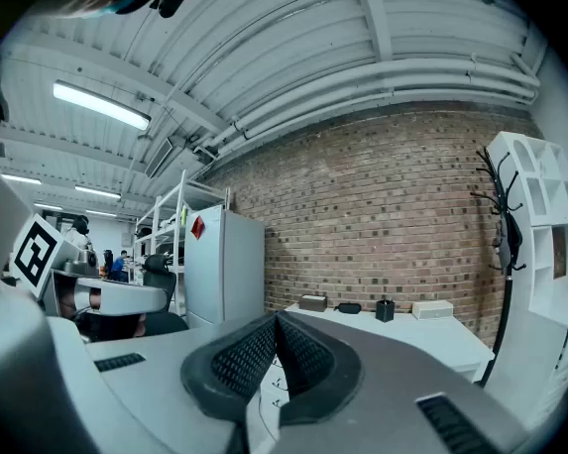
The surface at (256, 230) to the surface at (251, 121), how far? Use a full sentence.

The distance from the surface at (256, 230) to the surface at (251, 121) is 1.13 metres.

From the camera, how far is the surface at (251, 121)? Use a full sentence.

The camera sees the surface at (251, 121) at a depth of 1.36 metres.

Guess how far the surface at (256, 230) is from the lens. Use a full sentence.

Looking through the camera, the surface at (256, 230) is about 1.32 metres away.

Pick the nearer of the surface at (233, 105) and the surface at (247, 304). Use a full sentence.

For the surface at (233, 105) versus the surface at (247, 304), closer to the camera is the surface at (247, 304).

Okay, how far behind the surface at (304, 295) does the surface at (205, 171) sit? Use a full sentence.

The front-to-back separation from the surface at (304, 295) back to the surface at (205, 171) is 1.17 metres.

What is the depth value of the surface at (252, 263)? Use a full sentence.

The distance from the camera to the surface at (252, 263) is 1.22 metres.

